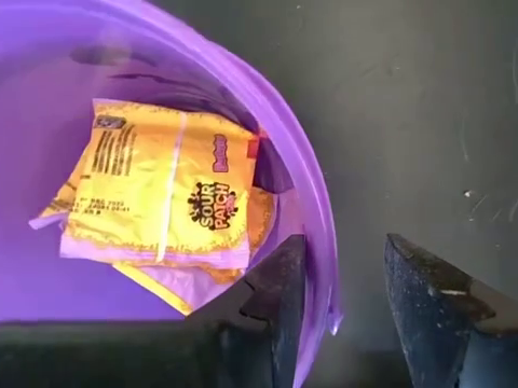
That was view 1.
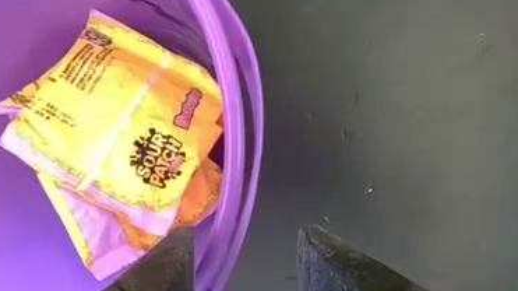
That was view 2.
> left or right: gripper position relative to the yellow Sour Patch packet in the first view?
right
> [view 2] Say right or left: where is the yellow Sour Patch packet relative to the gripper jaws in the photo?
left
